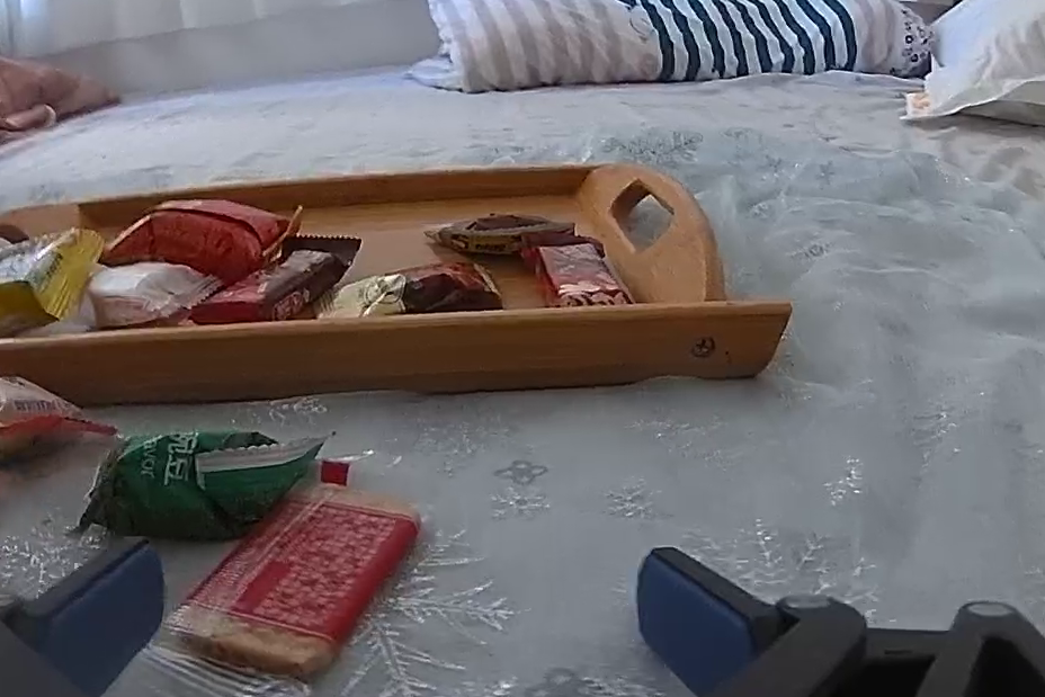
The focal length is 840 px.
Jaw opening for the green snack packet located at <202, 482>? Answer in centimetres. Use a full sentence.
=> From the image, the width of the green snack packet located at <202, 482> is estimated at 3 centimetres.
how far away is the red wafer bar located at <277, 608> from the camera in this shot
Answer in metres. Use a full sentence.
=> The red wafer bar located at <277, 608> lies at roughly 0.16 metres from the camera.
